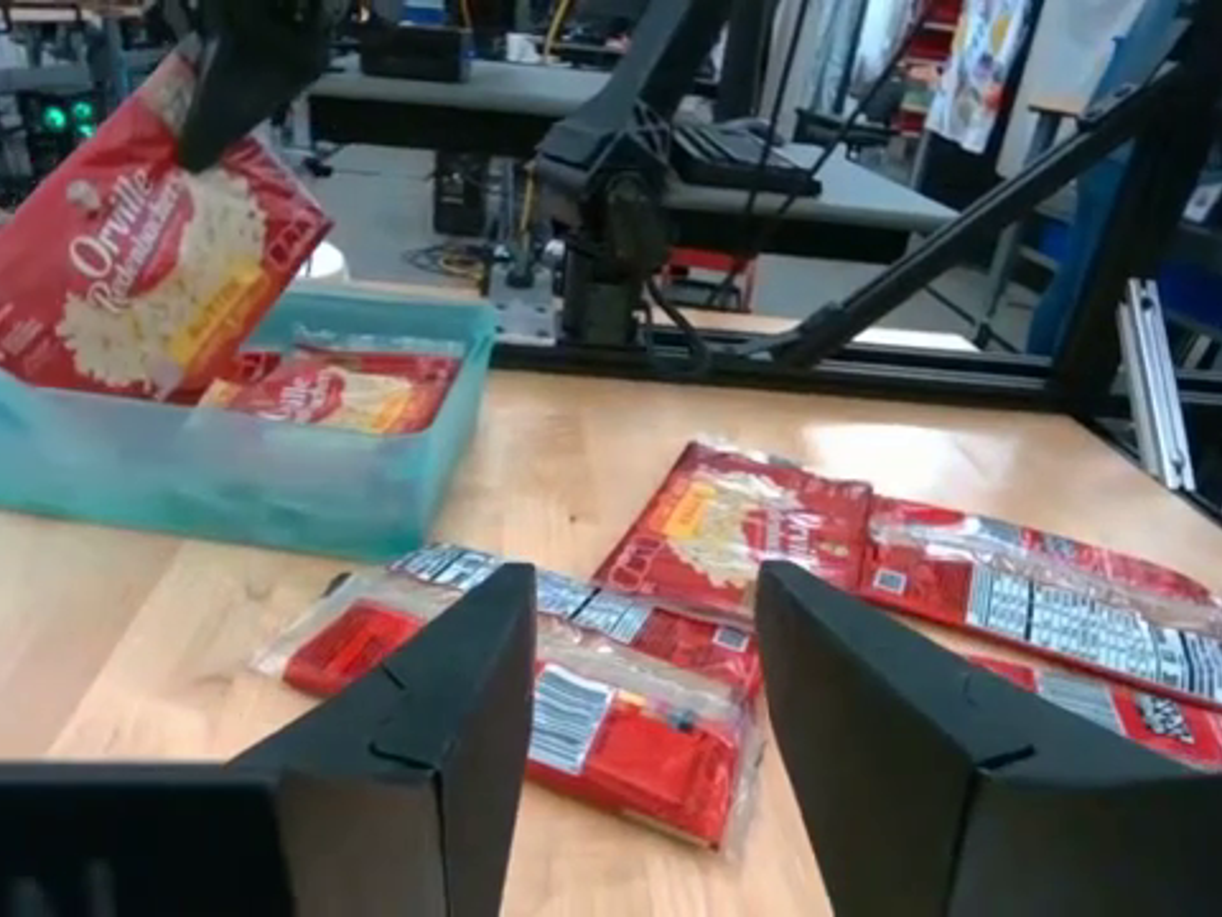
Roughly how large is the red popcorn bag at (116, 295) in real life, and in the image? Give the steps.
Real size ≈ 14.2 cm
Edges: (29, 383), (267, 145)
Size in the image = √((267 - 29)² + (383 - 145)²) = 337 px
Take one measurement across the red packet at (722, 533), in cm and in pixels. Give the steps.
Real size ≈ 10.3 cm
Edges: (641, 513), (859, 567)
Size in the image = √((859 - 641)² + (567 - 513)²) = 225 px
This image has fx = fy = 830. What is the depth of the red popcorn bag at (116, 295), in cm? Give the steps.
Distance from the camera = focal length · real size / size in the image = 830 · 14.2 / 337 = 35.0 cm
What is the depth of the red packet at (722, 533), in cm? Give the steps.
Distance from the camera = focal length · real size / size in the image = 830 · 10.3 / 225 = 38.0 cm
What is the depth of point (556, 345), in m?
0.578
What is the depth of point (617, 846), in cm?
25.0
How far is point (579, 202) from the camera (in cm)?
53.1
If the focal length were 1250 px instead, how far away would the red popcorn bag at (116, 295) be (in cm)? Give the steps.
Distance from the camera = focal length · real size / size in the image = 1250 · 14.2 / 337 = 52.7 cm
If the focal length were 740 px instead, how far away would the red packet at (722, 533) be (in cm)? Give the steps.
Distance from the camera = focal length · real size / size in the image = 740 · 10.3 / 225 = 33.9 cm
